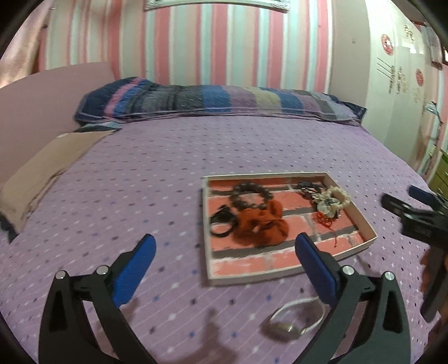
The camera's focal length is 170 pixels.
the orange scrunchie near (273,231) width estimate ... 9.1 centimetres
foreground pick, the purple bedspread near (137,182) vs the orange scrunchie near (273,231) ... the orange scrunchie
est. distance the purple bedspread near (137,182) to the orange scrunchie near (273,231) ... 35.4 centimetres
